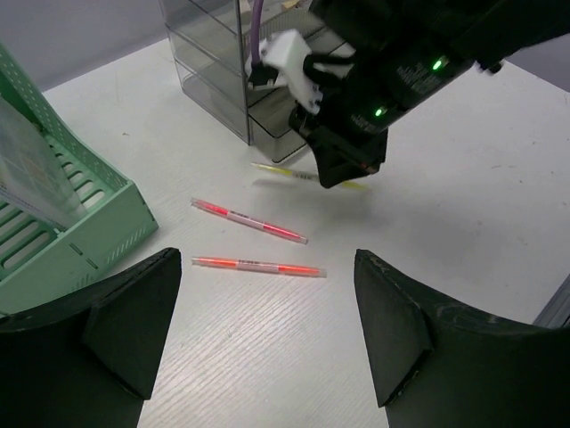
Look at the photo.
1. Report the depth value at the spot at column 37, row 63.
0.538 m
2. For this image, determine the depth of the spot at column 177, row 198.
0.449 m
3. what is distance of the spot at column 458, row 381 to the camera
0.062 m
4. Is the spot at column 484, row 79 nearer the camera than the spot at column 305, row 408 is?
No
5. I need to know: is the spot at column 22, row 305 over 0.6 m from the camera?
No
